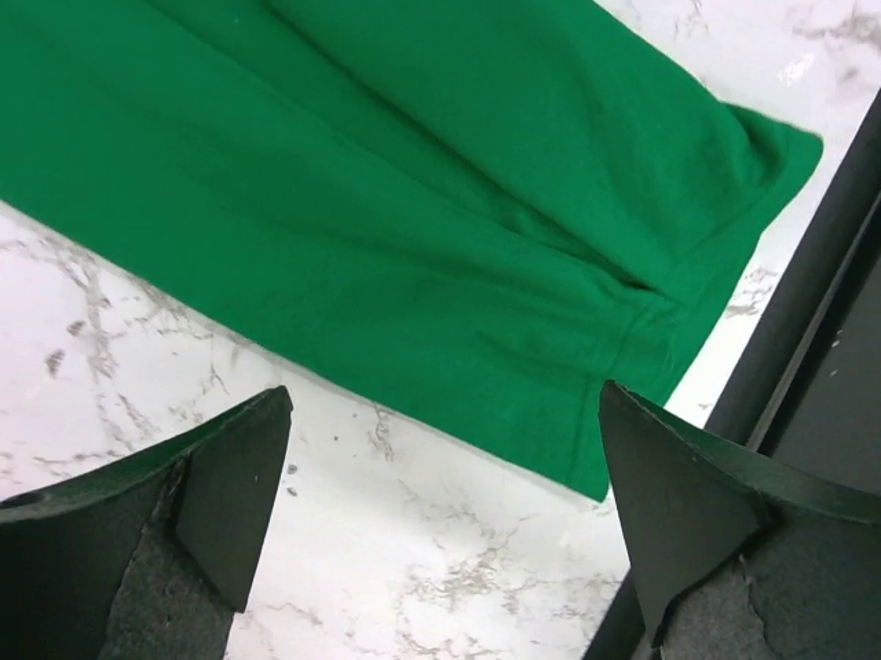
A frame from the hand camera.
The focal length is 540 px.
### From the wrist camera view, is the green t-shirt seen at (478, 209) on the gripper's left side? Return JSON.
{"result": false}

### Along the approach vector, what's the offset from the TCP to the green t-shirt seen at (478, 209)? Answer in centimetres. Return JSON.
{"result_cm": 12.4}

